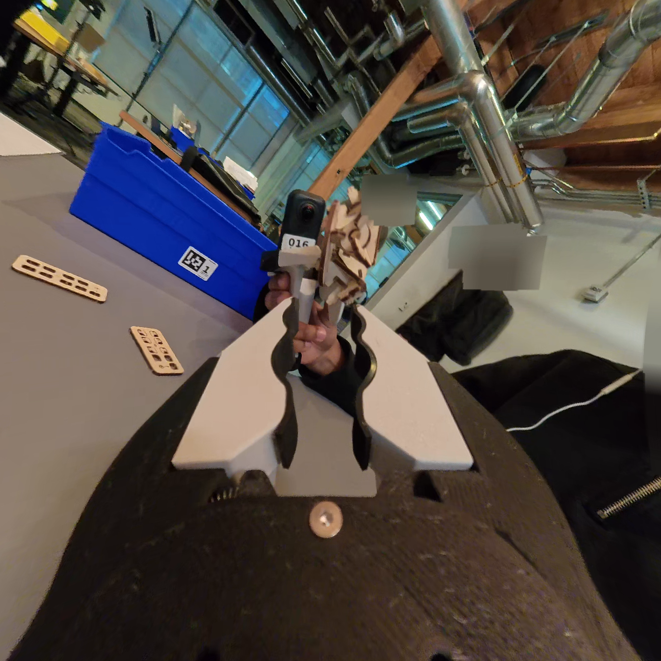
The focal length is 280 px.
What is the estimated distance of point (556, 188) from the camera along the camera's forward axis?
8.926 feet

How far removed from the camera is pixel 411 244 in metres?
4.992

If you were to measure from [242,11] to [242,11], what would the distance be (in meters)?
0.019

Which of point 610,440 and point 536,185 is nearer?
point 610,440

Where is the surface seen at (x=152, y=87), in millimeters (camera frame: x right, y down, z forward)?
(-3069, -4183, 4776)

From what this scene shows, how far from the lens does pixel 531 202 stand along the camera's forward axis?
2.592 metres

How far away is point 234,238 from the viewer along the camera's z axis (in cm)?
36.2

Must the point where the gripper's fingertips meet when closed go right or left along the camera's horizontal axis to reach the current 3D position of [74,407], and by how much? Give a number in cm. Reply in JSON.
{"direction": "left", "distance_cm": 13.6}

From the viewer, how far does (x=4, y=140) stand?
0.333m

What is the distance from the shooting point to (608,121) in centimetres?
220.4

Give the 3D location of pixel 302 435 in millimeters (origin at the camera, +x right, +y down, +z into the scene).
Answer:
(-28, 105, 277)

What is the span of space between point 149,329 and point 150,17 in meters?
5.764

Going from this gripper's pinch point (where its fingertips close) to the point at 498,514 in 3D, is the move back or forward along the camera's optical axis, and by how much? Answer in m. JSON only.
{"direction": "back", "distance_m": 0.098}

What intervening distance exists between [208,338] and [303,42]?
5.373 m

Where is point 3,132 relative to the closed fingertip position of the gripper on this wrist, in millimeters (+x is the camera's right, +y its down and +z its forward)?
(-413, -236, 198)

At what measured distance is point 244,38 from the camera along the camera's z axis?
174.99 inches

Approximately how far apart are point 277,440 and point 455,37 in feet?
10.092

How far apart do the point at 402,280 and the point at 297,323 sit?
330.0 centimetres

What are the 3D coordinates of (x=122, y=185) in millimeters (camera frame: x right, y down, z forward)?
(-227, -159, 303)

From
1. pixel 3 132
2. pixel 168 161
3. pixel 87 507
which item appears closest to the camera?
pixel 87 507

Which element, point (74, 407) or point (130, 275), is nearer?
point (74, 407)

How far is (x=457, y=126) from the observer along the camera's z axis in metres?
2.389

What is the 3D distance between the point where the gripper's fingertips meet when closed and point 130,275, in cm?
25.7

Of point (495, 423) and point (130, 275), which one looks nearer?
point (495, 423)

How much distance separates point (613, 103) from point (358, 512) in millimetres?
3731

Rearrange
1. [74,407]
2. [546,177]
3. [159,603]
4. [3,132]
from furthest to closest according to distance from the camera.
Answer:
[546,177] → [3,132] → [74,407] → [159,603]

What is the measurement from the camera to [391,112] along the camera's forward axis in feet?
8.382
